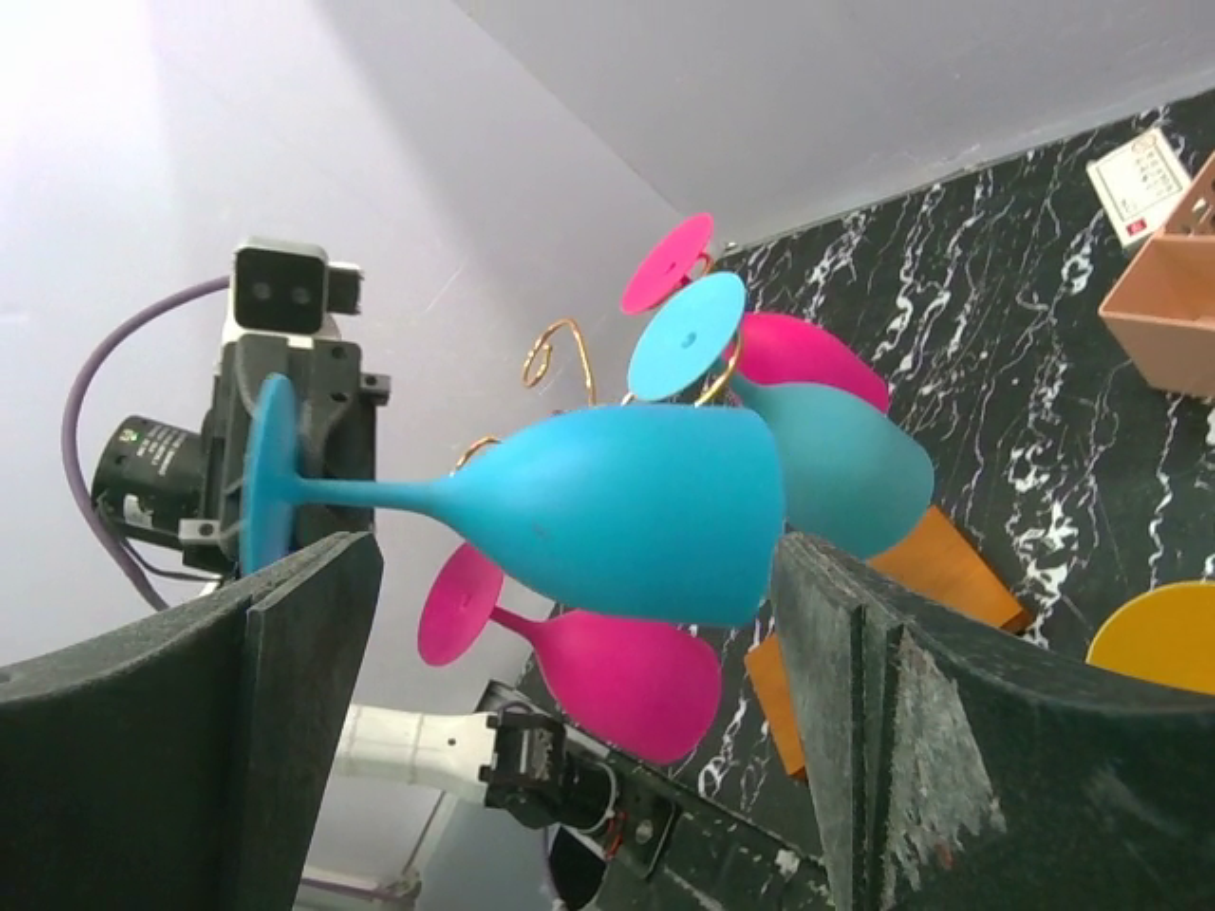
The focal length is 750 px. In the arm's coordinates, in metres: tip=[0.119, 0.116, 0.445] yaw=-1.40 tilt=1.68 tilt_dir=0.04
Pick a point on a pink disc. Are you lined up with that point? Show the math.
Pink disc: pixel (665, 270)
Spot straight below the gripper: below the image
Gap right in the image ≈ -0.036 m
Gap up in the image ≈ 0.310 m
Image right, in the arm's axes = (cos(yaw), sin(yaw)) = (cos(-1.40), sin(-1.40)) = (0.170, -0.985)
Image up, in the arm's axes = (-sin(yaw), cos(yaw)) = (0.985, 0.170)
Move = gap right × image right + gap up × image up = -0.036 × (0.170, -0.985) + 0.310 × (0.985, 0.170) = (0.299, 0.088) m
Target = tip + move = (0.119, 0.116) + (0.299, 0.088) = (0.418, 0.204) m
Length of the move = √(0.299² + 0.088²) = 0.312 m
Lined up (within 0.02 m)? 0.312 ≥ 0.02, so no
